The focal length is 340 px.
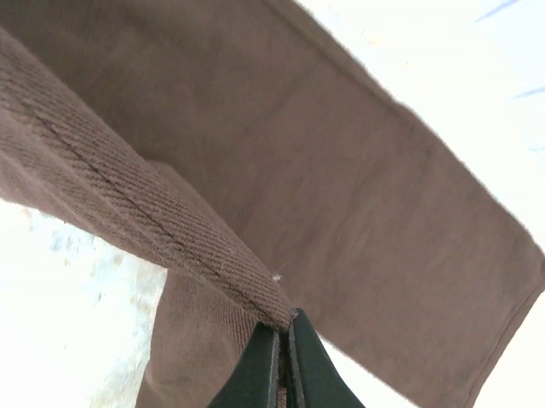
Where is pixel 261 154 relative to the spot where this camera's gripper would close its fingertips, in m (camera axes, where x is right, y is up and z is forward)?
(-0.014, 0.078, 0.190)

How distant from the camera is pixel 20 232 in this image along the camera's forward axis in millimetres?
235

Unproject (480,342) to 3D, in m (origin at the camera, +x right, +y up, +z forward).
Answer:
(0.220, -0.149, 0.356)

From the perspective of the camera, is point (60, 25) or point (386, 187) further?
point (386, 187)

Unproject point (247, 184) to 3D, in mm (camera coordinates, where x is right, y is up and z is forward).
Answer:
(-24, 17, 282)

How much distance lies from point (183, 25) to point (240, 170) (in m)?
0.123

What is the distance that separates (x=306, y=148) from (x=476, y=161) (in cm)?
19.4

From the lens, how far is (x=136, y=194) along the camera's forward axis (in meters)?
0.082

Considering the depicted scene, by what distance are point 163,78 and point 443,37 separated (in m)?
0.261

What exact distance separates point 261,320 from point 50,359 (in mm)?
240

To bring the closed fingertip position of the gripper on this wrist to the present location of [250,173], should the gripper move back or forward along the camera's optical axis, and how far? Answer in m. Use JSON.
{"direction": "forward", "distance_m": 0.188}

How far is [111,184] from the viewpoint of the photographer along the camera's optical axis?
0.080 metres

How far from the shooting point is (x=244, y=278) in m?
0.091

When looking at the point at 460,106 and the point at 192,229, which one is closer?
the point at 192,229

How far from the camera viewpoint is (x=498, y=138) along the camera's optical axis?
1.142ft

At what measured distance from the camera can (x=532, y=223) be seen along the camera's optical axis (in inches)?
14.78

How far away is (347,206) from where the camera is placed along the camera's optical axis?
30.8 cm

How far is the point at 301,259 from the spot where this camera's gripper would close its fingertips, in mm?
203

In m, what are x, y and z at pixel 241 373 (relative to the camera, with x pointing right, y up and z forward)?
(-0.006, -0.031, 0.061)

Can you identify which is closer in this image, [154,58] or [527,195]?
[154,58]

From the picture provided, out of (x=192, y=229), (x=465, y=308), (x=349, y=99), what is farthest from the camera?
(x=465, y=308)

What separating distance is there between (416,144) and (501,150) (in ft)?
0.346

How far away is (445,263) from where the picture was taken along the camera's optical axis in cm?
34.2

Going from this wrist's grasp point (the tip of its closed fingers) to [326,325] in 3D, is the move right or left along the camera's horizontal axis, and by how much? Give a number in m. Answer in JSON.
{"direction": "right", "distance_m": 0.044}

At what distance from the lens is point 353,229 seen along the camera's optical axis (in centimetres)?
31.0

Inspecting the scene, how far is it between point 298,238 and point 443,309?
0.177 m

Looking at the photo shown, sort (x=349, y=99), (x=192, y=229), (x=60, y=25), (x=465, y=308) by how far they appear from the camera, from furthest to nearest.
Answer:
(x=465, y=308) → (x=349, y=99) → (x=60, y=25) → (x=192, y=229)
